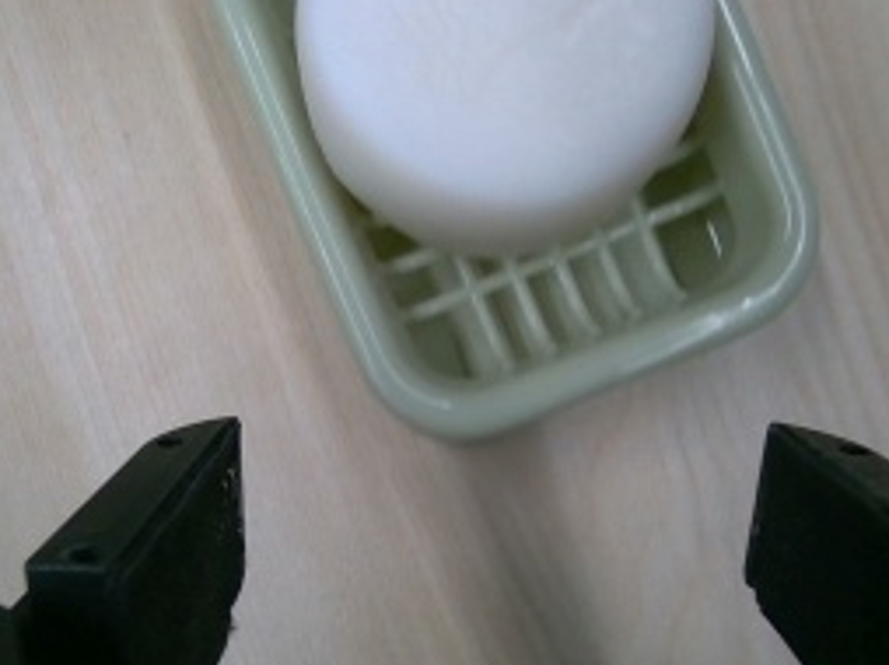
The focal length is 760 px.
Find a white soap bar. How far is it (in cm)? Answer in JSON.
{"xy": [502, 99], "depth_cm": 10.9}
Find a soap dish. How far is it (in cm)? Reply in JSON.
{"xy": [488, 337], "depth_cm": 14.8}
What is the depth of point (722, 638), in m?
0.16
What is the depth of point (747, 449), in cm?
16.2
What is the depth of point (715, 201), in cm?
14.7
